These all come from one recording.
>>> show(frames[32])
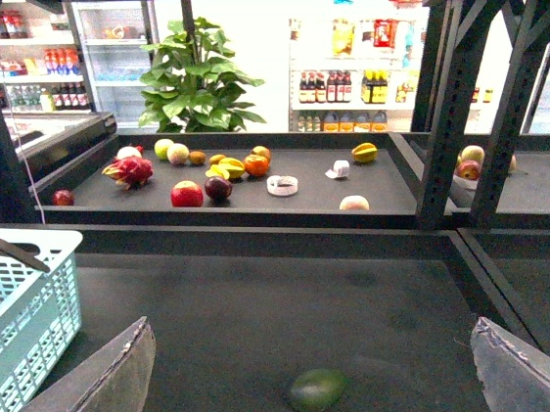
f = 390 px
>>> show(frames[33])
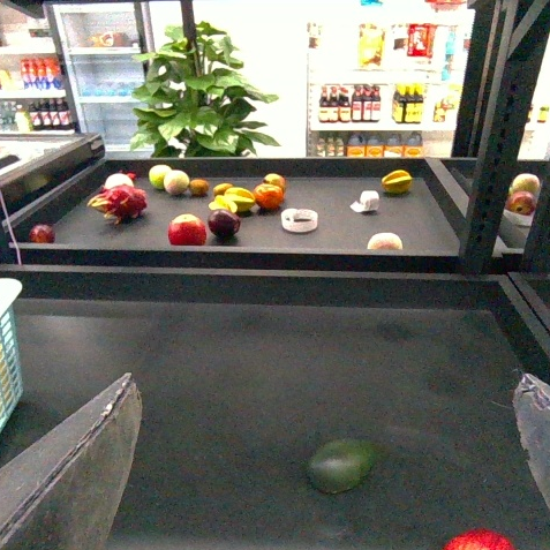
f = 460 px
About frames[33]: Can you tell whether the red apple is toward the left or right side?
Left
